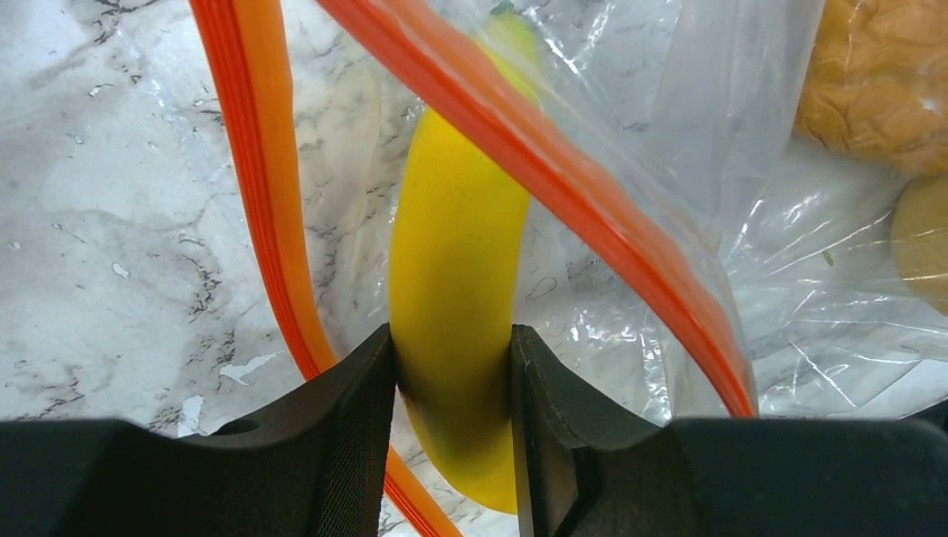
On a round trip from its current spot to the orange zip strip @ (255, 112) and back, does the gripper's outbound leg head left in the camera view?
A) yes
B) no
A

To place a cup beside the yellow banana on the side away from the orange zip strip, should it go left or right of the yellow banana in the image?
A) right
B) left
A

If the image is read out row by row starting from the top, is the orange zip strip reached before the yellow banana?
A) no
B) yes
B

